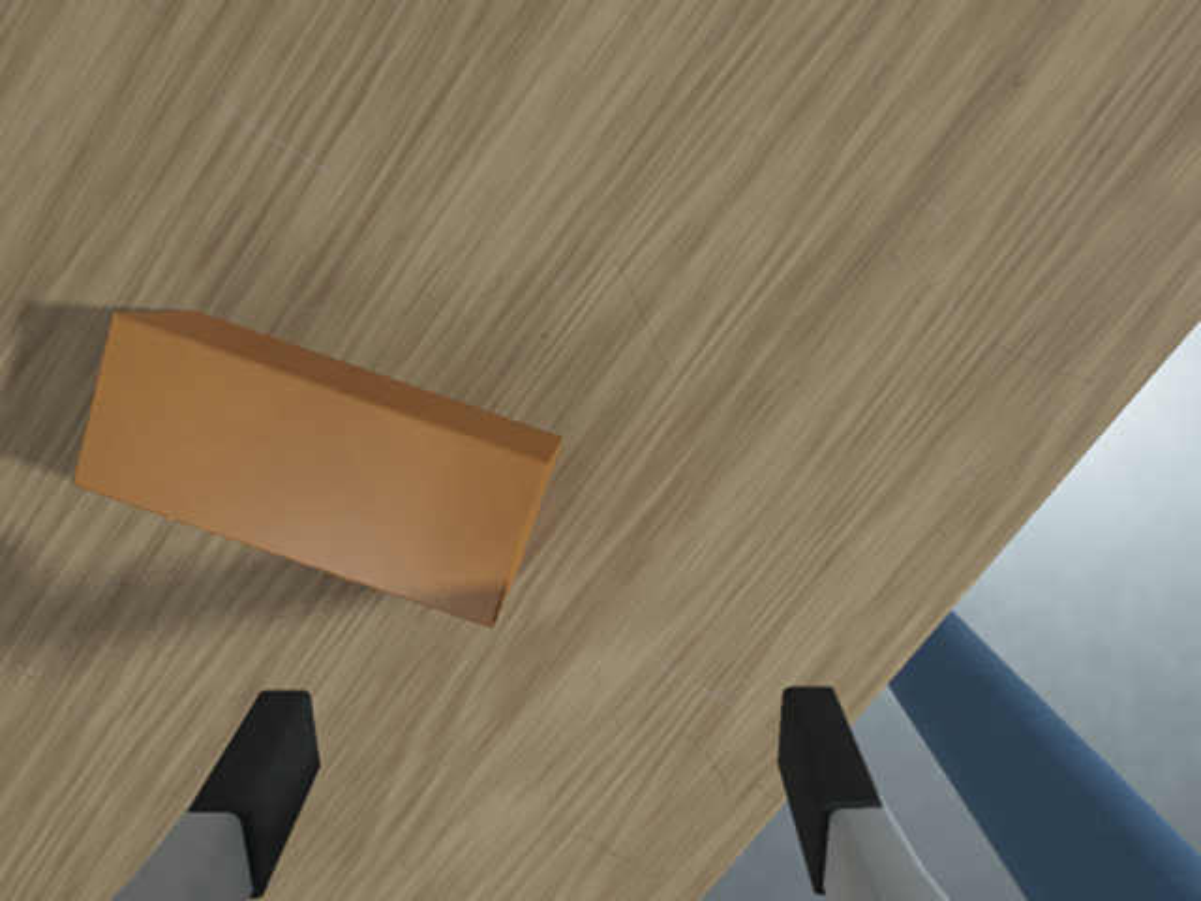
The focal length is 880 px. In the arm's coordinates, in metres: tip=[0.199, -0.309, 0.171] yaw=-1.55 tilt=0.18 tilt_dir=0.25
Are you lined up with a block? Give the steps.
Block: at (314, 460)
Where the gripper would land: (581, 569)
Offset right in the picture ≈ -0.057 m
Offset up in the picture ≈ 0.038 m
Picture right, in the arm's axes = (cos(yaw), sin(yaw)) = (cos(-1.55), sin(-1.55)) = (0.021, -1.000)
Picture up, in the arm's axes = (-sin(yaw), cos(yaw)) = (1.000, 0.021)
Move = offset right · picture right + offset up · picture up = -0.057 · (0.021, -1.000) + 0.038 · (1.000, 0.021) = (0.037, 0.058) m
Goal = tip + move = (0.199, -0.309) + (0.037, 0.058) = (0.236, -0.251) m
Length of the move = √(0.037² + 0.058²) = 0.069 m
Lined up (within 0.02 m)? 0.069 ≥ 0.02, so no
